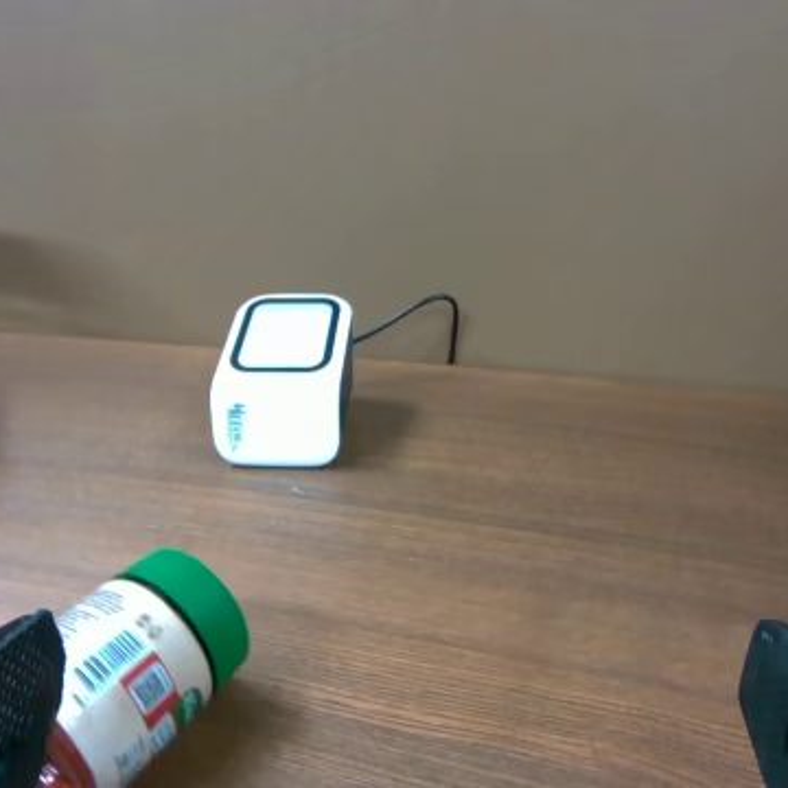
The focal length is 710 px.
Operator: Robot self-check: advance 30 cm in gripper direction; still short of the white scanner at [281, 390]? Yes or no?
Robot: Yes.
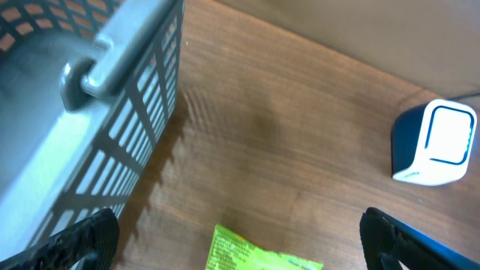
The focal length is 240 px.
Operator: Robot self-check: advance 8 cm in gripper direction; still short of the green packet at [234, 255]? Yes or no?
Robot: Yes.
